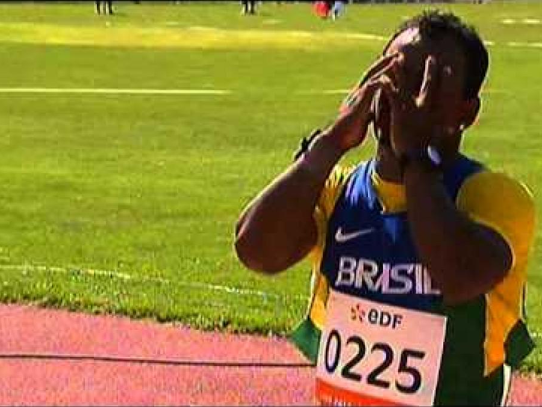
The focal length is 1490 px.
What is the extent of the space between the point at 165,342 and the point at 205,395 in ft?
3.51

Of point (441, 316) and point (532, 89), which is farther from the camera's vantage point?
point (532, 89)

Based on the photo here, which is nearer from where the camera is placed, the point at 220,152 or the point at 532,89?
the point at 220,152

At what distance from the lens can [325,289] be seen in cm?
303

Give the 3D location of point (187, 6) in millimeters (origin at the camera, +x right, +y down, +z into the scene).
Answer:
(-3682, -8693, 65793)

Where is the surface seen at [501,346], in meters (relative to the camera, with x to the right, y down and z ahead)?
(0.45, 0.28, 2.91)

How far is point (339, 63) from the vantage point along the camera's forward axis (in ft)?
107

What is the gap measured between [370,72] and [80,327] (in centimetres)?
551

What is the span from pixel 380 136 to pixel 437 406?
547 mm

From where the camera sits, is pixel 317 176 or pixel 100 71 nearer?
pixel 317 176

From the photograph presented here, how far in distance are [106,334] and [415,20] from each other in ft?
17.2

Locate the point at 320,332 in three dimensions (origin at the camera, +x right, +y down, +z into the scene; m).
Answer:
(0.10, 0.27, 3.07)

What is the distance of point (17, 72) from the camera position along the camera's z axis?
28.9 m

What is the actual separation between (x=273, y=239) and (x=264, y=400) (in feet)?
12.4

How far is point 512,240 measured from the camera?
287 cm

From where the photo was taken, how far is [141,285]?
30.1 feet

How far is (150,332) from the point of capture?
797 centimetres

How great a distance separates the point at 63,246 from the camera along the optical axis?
10812mm

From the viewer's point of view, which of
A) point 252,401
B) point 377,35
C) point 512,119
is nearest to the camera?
point 252,401

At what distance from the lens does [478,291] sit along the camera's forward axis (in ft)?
9.15

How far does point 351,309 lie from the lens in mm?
2938

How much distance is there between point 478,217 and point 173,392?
4.13 meters

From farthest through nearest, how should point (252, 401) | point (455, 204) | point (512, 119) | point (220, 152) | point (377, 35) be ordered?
point (377, 35) > point (512, 119) > point (220, 152) > point (252, 401) > point (455, 204)
